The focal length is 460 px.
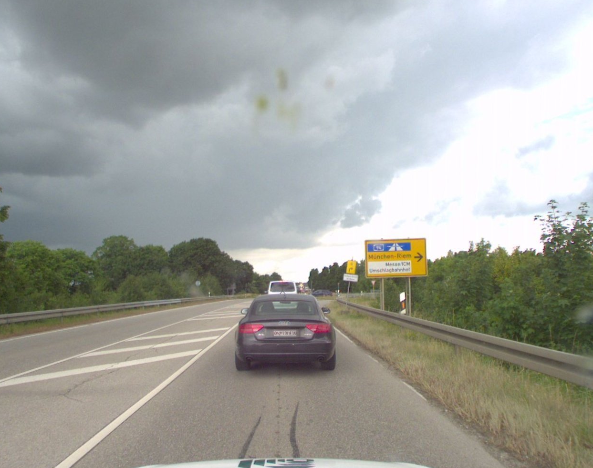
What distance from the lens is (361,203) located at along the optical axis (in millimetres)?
18804

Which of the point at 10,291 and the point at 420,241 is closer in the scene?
the point at 420,241

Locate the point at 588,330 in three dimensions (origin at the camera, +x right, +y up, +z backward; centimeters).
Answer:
(487, -163, -793)

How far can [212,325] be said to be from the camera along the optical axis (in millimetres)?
18718

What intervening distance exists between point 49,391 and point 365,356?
612 centimetres

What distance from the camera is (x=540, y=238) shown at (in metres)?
9.56

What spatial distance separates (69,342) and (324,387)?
9.16 meters

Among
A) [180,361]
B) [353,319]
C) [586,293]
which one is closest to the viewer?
[586,293]

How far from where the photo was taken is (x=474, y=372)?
21.4 feet

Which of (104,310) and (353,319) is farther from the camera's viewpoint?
(104,310)

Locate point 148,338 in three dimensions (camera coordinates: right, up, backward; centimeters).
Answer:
(-460, -321, -1381)

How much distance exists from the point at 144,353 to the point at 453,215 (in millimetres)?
12736

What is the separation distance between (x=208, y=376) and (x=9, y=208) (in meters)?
20.0

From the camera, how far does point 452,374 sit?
654cm

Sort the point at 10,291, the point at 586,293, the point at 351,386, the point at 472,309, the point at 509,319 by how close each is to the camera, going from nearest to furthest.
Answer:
the point at 351,386, the point at 586,293, the point at 509,319, the point at 472,309, the point at 10,291

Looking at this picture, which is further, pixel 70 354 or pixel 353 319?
pixel 353 319

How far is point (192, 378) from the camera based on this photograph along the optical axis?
7.46m

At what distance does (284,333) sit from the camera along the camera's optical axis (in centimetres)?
745

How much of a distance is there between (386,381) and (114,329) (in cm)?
1317

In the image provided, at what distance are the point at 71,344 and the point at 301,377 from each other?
805 centimetres

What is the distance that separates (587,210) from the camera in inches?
389

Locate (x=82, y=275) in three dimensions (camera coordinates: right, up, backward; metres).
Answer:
(-33.75, -6.47, -70.66)

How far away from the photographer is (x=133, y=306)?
2847 centimetres
